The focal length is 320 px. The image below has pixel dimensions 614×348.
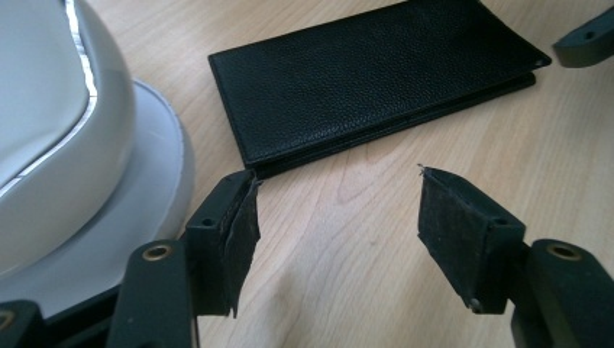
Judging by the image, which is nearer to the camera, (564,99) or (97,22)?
(97,22)

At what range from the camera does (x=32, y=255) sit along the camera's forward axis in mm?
105

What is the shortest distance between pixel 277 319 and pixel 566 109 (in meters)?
0.201

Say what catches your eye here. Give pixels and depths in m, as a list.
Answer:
- wallet (369, 80): 0.183 m

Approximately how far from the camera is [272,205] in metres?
0.162

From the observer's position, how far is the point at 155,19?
0.829 feet

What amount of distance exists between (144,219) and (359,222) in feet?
0.336

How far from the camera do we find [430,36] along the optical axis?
20.1 cm

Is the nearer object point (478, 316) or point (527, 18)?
point (478, 316)

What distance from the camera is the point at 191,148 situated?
0.584 feet

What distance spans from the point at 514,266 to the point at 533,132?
14.4 centimetres

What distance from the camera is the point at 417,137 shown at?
18.0 centimetres

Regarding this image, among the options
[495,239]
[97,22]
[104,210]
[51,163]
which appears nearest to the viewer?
[495,239]

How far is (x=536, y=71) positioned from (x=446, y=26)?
0.211 ft

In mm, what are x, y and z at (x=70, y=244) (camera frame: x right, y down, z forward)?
(-107, 32, 141)

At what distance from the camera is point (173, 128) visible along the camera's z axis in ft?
0.568

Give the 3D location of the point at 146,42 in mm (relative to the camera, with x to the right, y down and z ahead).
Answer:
(-122, -100, 237)

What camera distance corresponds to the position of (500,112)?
186mm
